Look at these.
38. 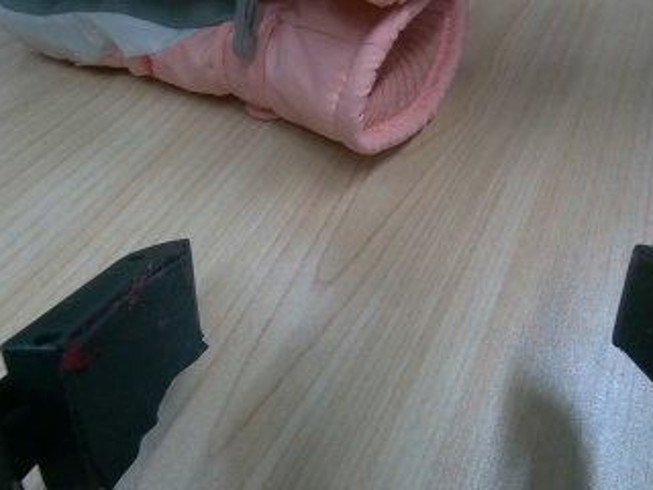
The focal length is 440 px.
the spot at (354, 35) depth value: 124mm.
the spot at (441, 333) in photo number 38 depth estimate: 114mm.
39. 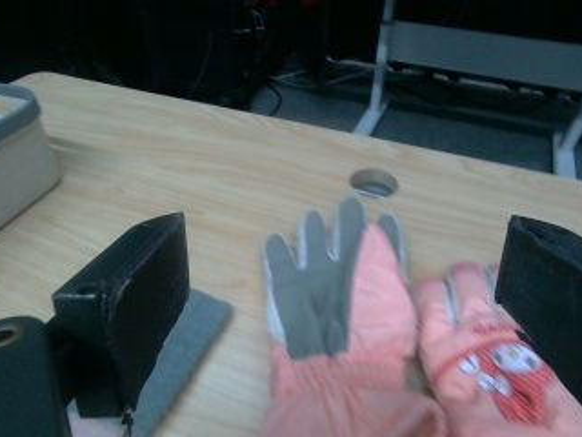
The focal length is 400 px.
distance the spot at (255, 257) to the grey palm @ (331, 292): 95mm.
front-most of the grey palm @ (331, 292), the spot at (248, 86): The grey palm @ (331, 292).
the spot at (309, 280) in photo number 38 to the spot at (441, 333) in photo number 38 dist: 40mm.
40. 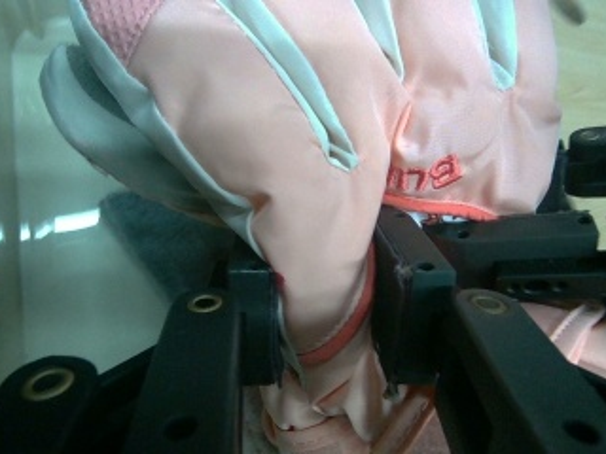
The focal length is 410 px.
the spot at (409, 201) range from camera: 99mm.
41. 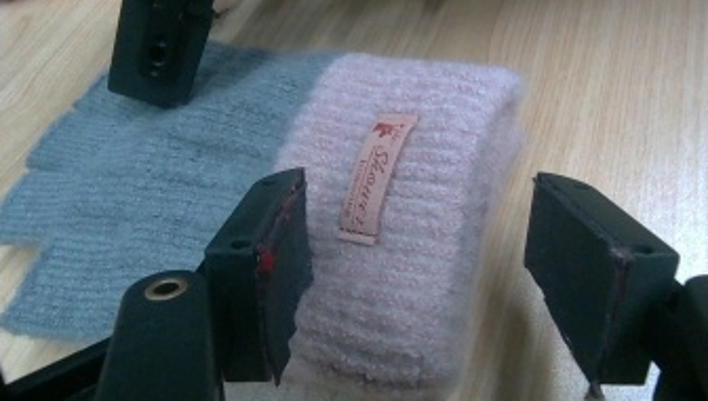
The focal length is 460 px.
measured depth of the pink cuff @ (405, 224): 94mm.
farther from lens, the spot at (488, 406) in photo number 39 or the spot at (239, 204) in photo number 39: The spot at (239, 204) in photo number 39.
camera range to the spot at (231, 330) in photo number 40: 64mm.
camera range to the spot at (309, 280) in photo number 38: 128mm.
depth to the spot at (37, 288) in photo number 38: 135mm.
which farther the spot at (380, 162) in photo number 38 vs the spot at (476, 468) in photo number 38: The spot at (380, 162) in photo number 38.
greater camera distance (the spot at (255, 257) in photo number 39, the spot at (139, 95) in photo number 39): The spot at (139, 95) in photo number 39.
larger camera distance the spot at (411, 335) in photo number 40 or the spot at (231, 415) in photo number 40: The spot at (411, 335) in photo number 40.
